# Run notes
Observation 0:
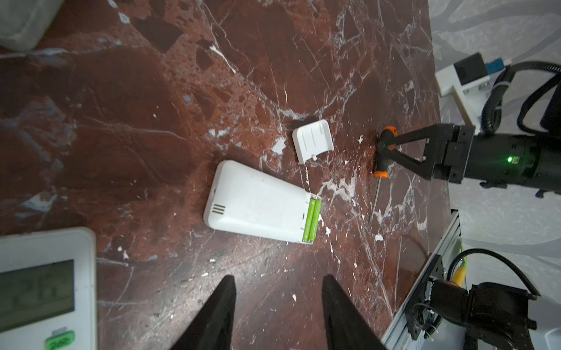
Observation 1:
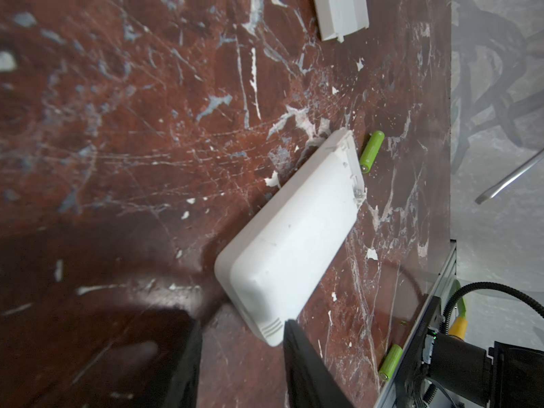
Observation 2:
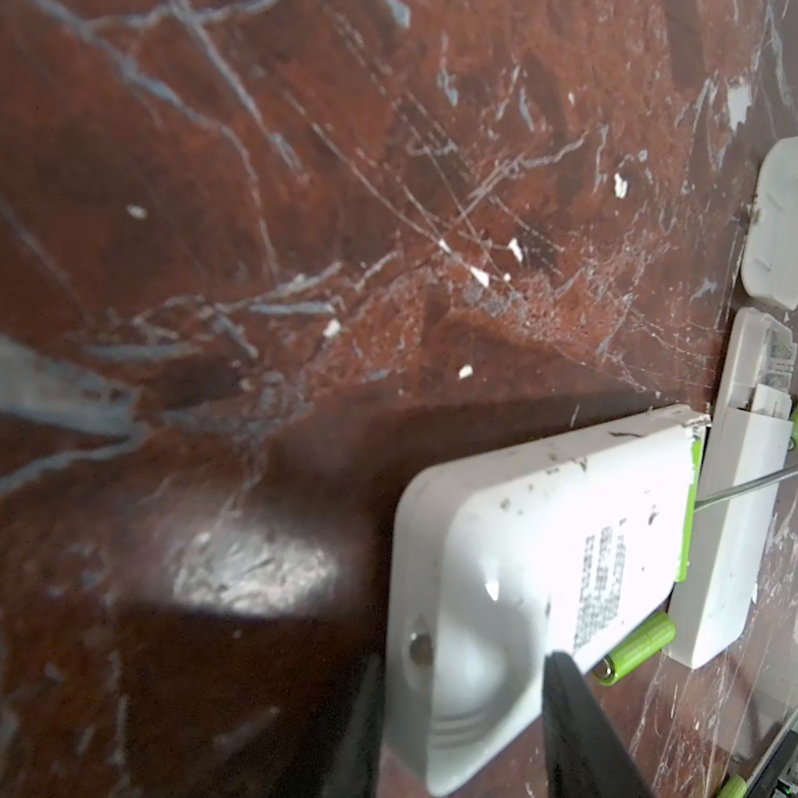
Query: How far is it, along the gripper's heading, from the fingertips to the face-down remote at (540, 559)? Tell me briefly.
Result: Something like 10 mm.
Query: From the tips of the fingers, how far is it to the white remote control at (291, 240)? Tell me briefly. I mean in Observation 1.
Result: I'd put it at 46 mm.
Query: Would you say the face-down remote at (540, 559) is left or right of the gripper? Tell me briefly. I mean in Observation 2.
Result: Easy: right.
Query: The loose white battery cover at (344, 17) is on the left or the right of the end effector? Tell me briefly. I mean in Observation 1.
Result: Hmm, right.
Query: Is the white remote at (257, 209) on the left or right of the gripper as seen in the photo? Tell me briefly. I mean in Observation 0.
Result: Left, I think.
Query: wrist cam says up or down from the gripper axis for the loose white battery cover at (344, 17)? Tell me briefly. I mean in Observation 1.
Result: Direction: up.
